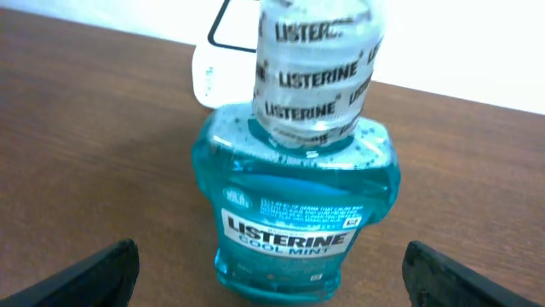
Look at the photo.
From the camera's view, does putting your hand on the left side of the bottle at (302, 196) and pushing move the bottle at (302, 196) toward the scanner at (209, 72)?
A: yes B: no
B
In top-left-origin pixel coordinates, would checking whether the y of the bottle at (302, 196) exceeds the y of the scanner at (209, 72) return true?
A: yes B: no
A
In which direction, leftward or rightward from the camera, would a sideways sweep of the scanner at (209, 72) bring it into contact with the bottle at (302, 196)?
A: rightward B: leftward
A
